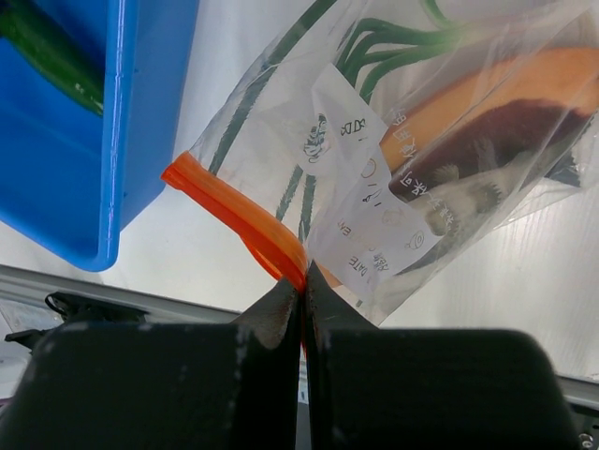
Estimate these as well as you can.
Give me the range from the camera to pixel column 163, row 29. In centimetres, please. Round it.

About 26 centimetres from the camera.

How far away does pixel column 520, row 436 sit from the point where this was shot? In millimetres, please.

I'd say 28 millimetres.

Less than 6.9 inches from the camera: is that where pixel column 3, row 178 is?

no

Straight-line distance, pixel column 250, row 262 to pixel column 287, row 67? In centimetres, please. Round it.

Just about 24 centimetres.

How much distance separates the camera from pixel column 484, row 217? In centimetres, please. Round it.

The depth is 31 centimetres.

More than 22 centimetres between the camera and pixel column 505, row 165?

yes

